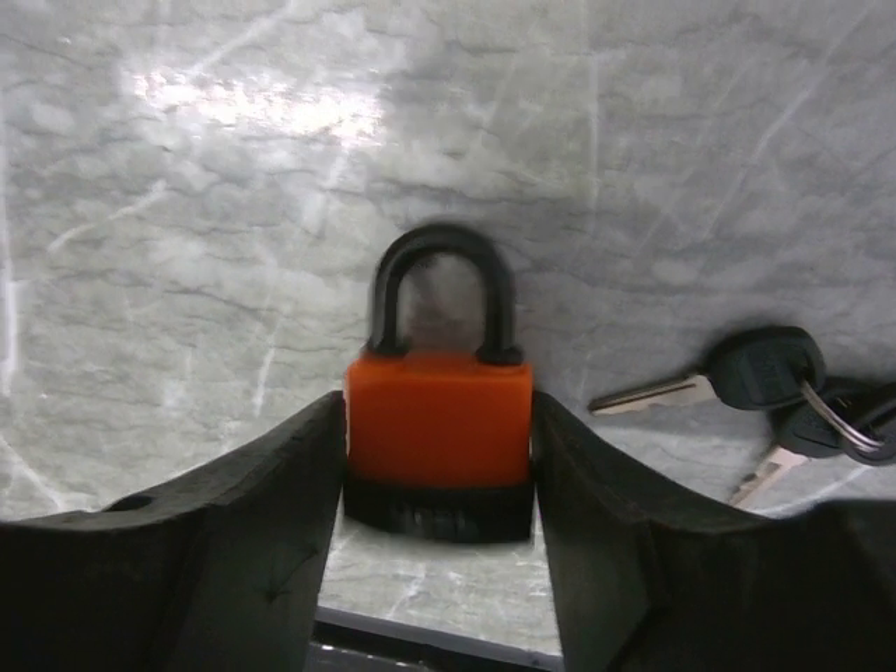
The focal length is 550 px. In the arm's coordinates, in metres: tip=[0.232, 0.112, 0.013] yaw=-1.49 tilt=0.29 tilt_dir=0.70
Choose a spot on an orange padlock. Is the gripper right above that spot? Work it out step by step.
Orange padlock: at (438, 419)
Spot straight below the gripper: (438, 401)
Error right in the picture ≈ 0.004 m
Error up in the picture ≈ 0.016 m, after correcting for the viewing angle (in raw pixels, the point is below the landing spot)
Picture right, in the arm's axes = (cos(yaw), sin(yaw)) = (cos(-1.49), sin(-1.49)) = (0.081, -0.997)
Picture up, in the arm's axes = (-sin(yaw), cos(yaw)) = (0.997, 0.081)
Move = error right × picture right + error up × picture up = 0.004 × (0.081, -0.997) + 0.016 × (0.997, 0.081) = (0.016, -0.003) m
New position = tip + move = (0.232, 0.112) + (0.016, -0.003) = (0.248, 0.109) m
Distance to move = √(0.016² + (-0.003)²) = 0.016 m
Lined up (within 0.02 m)? 0.016 < 0.02, so yes
